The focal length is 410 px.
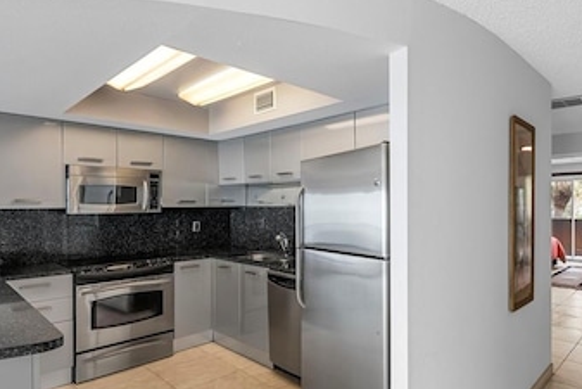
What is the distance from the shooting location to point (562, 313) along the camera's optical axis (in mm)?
4705

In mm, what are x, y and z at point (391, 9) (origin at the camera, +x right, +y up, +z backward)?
(456, 811, -1774)

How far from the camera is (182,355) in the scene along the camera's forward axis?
3827 millimetres

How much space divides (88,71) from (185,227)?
247cm

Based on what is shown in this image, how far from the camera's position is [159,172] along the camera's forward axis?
4.13 metres

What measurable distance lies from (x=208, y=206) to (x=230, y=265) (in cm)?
84

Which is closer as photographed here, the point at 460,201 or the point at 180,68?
the point at 460,201

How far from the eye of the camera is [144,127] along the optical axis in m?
3.83

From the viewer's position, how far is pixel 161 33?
1.78 meters

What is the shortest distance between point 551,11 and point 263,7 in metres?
1.51

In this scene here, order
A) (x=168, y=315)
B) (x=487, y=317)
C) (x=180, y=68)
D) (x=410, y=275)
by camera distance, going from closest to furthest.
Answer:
1. (x=410, y=275)
2. (x=487, y=317)
3. (x=180, y=68)
4. (x=168, y=315)

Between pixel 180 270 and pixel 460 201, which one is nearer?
pixel 460 201

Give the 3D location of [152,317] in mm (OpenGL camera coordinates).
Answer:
(-1168, -1085, -3715)

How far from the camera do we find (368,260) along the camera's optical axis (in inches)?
79.5

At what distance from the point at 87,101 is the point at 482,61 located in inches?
117

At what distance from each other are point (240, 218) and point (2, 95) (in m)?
2.48

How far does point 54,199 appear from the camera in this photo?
361 cm

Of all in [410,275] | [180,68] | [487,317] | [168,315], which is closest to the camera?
[410,275]

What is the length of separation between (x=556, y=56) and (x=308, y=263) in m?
2.15

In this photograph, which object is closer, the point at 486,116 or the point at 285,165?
the point at 486,116

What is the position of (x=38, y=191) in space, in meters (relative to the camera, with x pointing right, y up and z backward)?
(-1.97, 0.02, -3.55)

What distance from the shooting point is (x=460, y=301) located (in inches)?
78.8

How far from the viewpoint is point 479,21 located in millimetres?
2133
